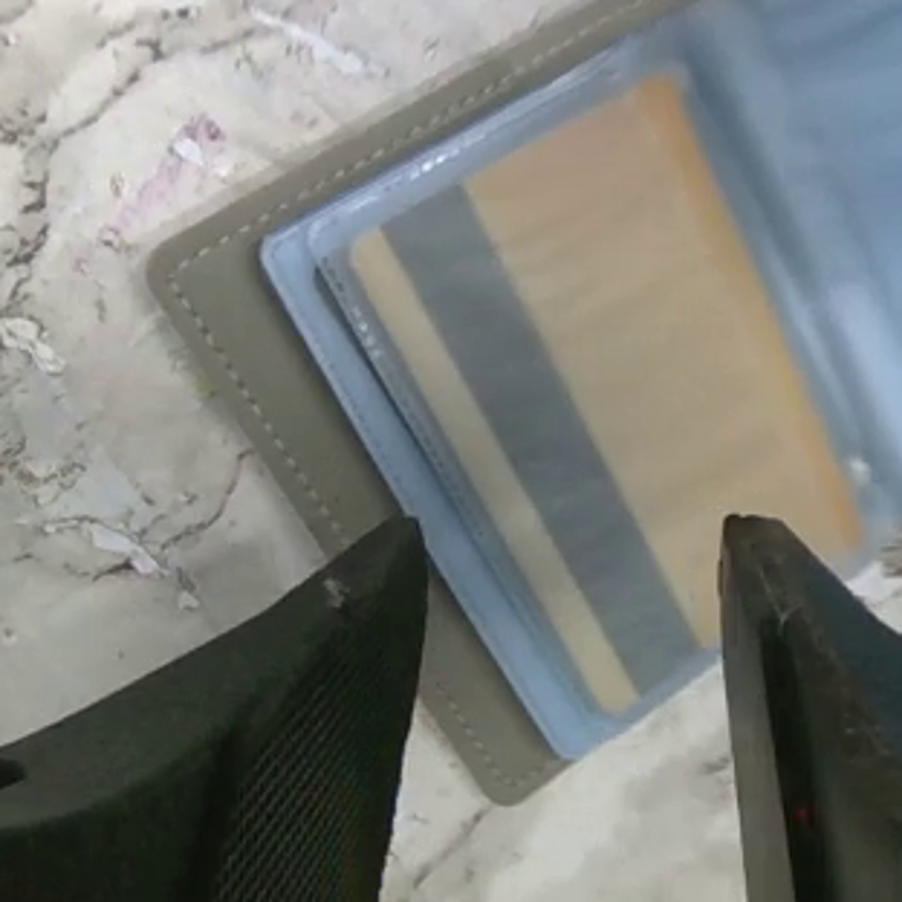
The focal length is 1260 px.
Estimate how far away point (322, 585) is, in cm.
11.7
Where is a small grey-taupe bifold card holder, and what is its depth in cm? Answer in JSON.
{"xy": [770, 255], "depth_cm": 19.7}
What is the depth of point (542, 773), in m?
0.21
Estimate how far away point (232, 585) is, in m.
0.18
